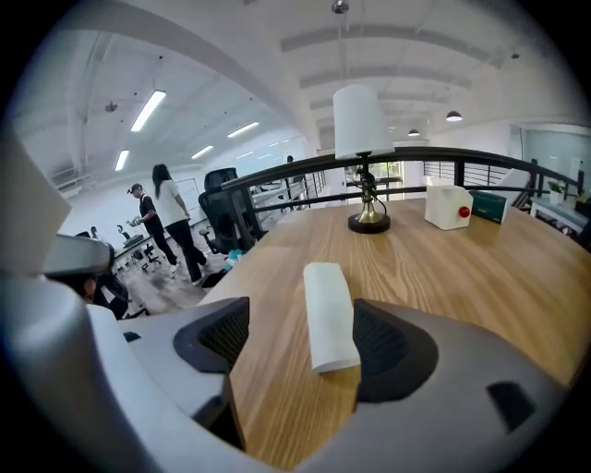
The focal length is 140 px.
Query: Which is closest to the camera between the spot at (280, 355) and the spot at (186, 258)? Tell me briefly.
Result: The spot at (280, 355), by the look of it.
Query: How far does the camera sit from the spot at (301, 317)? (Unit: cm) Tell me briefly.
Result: Roughly 18.5 centimeters from the viewpoint.
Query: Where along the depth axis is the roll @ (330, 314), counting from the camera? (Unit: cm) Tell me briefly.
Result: Roughly 14.9 centimeters.
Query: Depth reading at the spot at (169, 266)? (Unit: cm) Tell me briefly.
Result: The depth is 211.2 centimeters.
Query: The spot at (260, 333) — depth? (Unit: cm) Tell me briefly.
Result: Estimated at 16.8 centimeters.
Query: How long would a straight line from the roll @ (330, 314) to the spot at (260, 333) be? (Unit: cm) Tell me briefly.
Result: Approximately 10.3 centimeters.
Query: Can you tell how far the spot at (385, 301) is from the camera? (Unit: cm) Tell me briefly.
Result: Approximately 17.3 centimeters.
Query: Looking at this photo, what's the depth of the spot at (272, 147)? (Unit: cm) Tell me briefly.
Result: The depth is 472.5 centimeters.
